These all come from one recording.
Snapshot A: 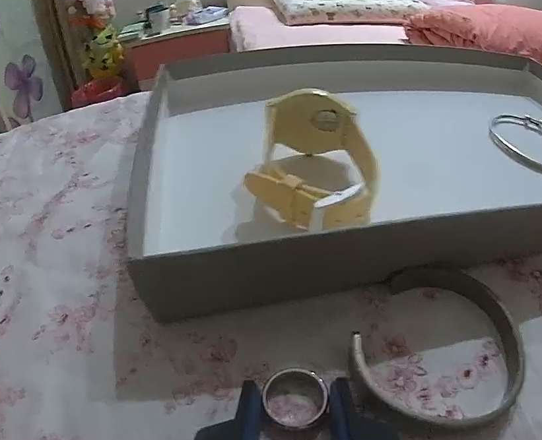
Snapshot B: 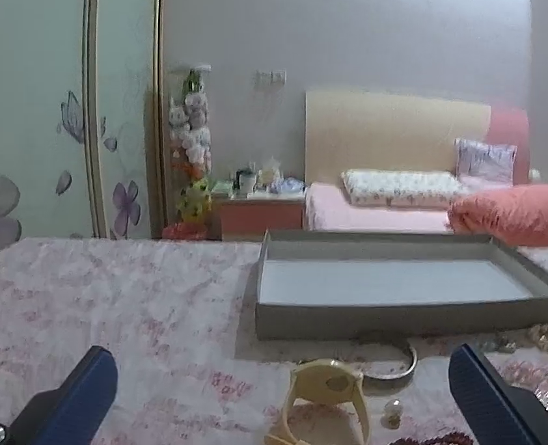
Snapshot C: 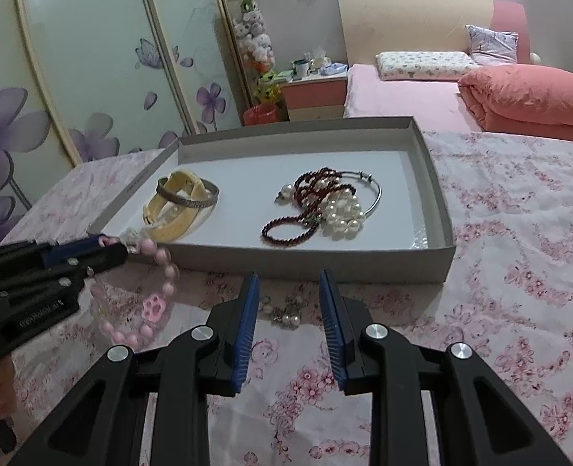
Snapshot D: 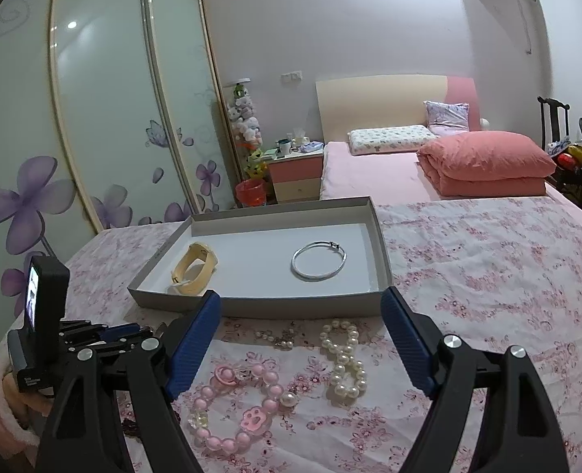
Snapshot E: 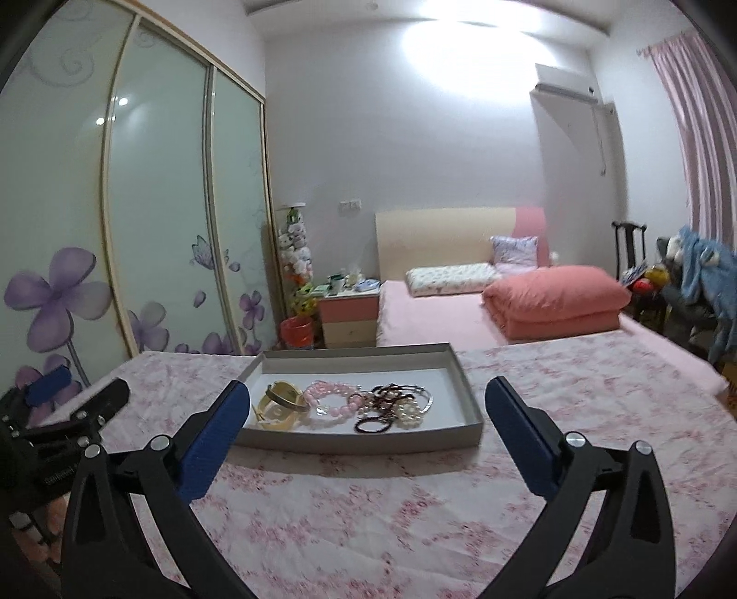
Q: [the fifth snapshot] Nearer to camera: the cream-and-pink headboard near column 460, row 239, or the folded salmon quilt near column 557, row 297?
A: The folded salmon quilt.
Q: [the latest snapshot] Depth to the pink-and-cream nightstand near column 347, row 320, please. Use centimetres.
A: 207.7 cm.
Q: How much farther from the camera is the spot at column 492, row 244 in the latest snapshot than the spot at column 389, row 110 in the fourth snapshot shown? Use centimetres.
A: 28.4 cm.
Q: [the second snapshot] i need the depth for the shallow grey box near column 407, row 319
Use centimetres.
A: 31.8 cm.
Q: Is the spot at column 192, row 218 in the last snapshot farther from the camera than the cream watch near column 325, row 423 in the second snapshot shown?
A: Yes.
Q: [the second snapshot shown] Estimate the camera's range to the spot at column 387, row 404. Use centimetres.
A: 23.2 cm.
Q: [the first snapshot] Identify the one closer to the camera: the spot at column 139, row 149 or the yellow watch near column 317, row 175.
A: The spot at column 139, row 149.
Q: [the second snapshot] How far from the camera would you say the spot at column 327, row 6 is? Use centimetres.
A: 210.6 cm.
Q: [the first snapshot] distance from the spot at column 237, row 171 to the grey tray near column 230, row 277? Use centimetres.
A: 9.4 cm.
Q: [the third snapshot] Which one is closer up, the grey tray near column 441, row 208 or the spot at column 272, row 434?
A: The spot at column 272, row 434.
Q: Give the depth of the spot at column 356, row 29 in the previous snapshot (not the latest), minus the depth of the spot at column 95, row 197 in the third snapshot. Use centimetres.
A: 112.4 cm.
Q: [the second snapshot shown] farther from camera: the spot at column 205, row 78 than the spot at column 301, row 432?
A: Yes.
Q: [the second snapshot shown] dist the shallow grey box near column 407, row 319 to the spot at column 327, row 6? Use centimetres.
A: 225.7 cm.
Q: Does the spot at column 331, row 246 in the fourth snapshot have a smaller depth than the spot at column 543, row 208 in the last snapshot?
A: Yes.
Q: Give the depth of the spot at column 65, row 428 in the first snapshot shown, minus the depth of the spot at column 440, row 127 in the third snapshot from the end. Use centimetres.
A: -80.6 cm.
